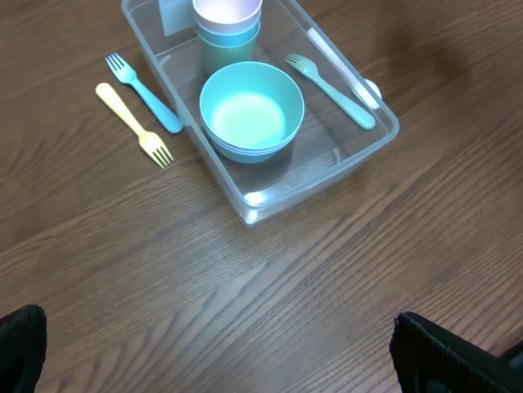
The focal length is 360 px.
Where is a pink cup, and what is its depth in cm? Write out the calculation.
Position in the image: (227, 16)
Endpoints: (195, 16), (259, 16)
Size in the image = 259 − 195 = 64 px
True size ≈ 7.0 cm
Distance = focal length × true size ÷ size in the image = 360 × 7.0 ÷ 64 = 39.4 cm
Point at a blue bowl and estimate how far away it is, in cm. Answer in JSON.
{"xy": [252, 98], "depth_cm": 45.8}
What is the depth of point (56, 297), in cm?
39.4
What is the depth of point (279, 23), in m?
0.456
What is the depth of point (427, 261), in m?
0.401
